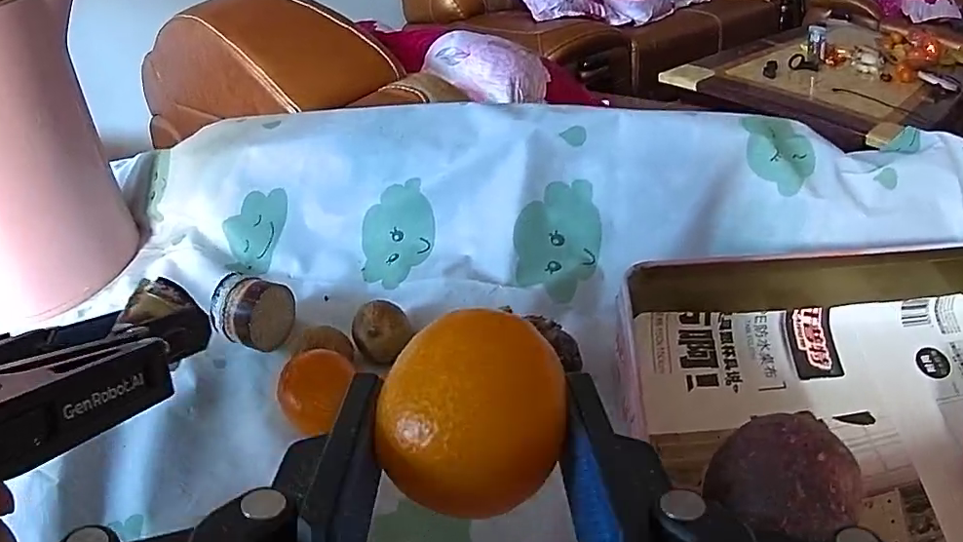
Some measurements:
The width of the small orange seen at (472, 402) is 3.4 cm.
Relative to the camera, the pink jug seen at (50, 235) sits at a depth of 32.0 cm.
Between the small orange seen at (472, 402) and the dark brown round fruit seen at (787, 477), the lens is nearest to the small orange.
